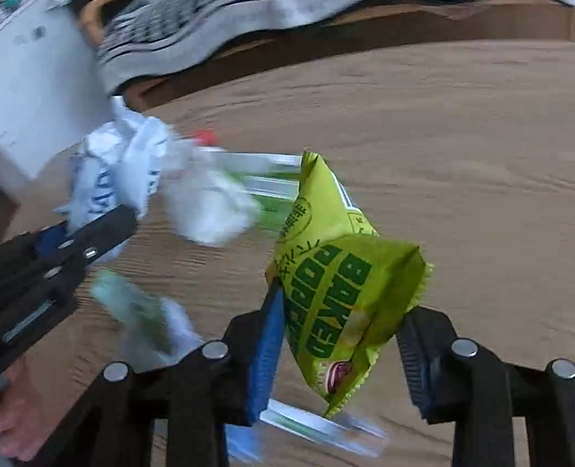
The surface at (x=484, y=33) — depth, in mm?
953 mm

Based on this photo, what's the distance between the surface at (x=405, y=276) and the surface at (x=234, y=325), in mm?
52 mm

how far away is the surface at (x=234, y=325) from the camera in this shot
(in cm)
9.7 cm

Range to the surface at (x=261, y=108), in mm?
389 mm

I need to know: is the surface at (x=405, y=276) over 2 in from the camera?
Yep

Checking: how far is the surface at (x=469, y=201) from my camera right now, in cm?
22.9 cm

